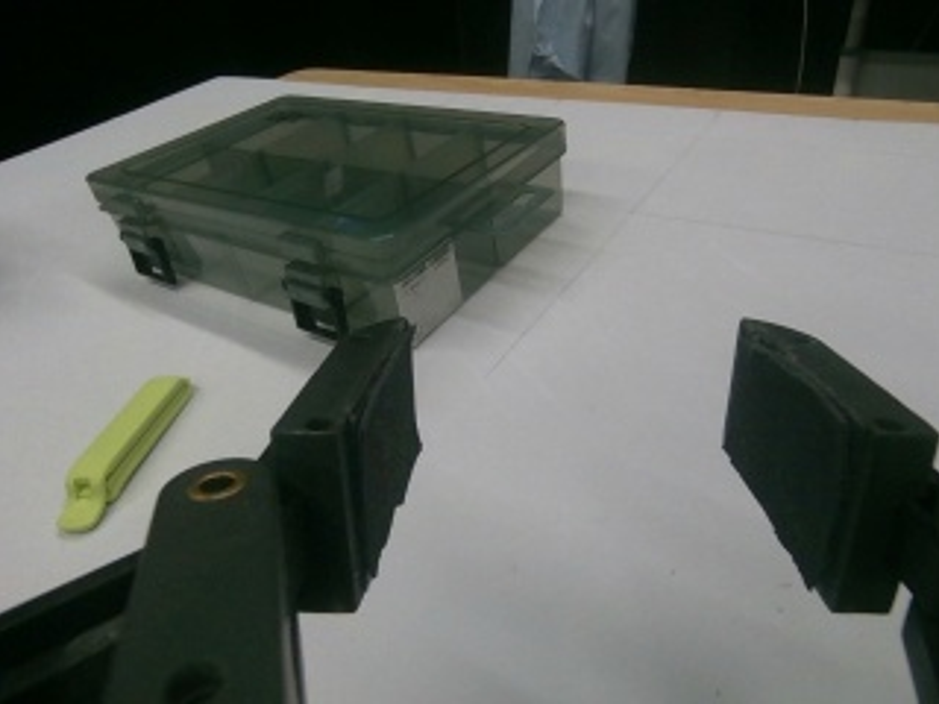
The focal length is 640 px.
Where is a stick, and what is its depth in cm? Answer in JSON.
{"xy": [124, 453], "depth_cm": 20.8}
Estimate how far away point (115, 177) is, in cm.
30.1
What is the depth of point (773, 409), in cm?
8.8
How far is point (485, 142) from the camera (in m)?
0.32
